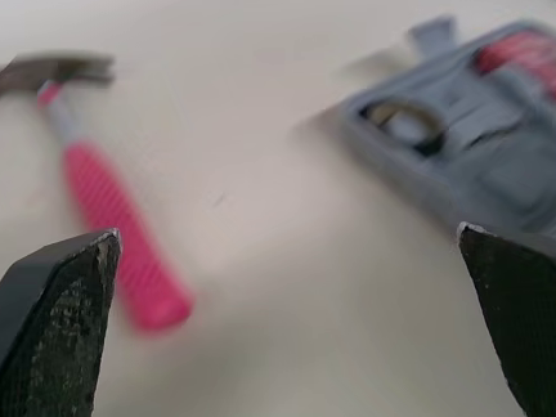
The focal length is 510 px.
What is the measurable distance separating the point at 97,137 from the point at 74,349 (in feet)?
0.551

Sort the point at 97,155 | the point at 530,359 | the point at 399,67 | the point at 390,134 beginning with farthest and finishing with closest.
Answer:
1. the point at 399,67
2. the point at 390,134
3. the point at 97,155
4. the point at 530,359

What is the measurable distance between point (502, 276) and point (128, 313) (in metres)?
0.122

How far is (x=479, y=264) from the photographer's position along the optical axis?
10.2 centimetres

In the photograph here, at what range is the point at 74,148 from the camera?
20.5 centimetres

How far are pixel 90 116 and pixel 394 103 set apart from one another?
0.499ft

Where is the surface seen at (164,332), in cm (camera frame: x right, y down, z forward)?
(-3.9, 4.2, 17.0)

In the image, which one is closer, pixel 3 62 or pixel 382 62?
pixel 3 62

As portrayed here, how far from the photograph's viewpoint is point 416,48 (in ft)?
0.992

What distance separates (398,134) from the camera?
9.64 inches

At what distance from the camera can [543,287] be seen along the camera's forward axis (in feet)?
0.259

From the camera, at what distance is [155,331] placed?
169 mm

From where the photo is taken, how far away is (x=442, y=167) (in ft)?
0.777

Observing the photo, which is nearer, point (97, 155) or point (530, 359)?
point (530, 359)

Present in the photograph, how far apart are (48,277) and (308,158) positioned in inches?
7.05

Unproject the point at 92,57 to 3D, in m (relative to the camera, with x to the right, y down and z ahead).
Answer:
(-0.100, -0.081, 0.261)

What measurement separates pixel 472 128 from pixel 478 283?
0.181m

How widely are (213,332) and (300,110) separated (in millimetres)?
133

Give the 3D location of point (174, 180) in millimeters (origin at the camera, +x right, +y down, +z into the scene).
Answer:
(-45, -12, 216)

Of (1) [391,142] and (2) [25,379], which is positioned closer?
(2) [25,379]

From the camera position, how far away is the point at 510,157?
0.255 m

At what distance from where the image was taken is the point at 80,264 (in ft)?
0.260

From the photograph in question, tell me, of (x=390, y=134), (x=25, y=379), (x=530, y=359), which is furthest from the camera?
(x=390, y=134)
